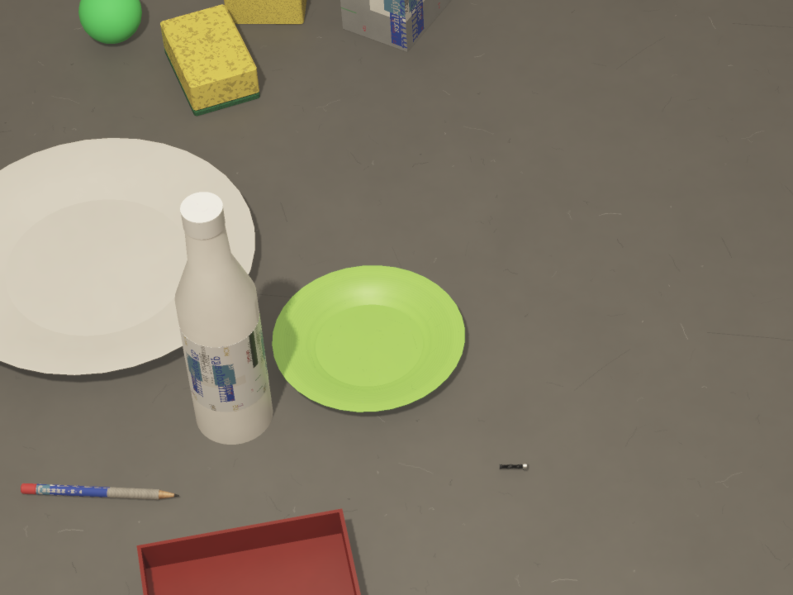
Prompt: how far away is the pen at x=95, y=492 from the camera in this shot
Measure in m. Reply in plain English.
Response: Close to 1.69 meters.

Prompt: I wonder if the sponge at x=210, y=59 is further away from the camera than the bottle at x=220, y=330. (Y/N)
Response: Y.

Prompt: how far away is the plate at x=368, y=338 from the camera in this shot
Measure in m. Reply in plain English.
Response: It's 1.78 meters away.

Prompt: Am I right that pixel x=461, y=11 is closer to the camera than pixel x=639, y=567, or not? (Y/N)
Response: N.

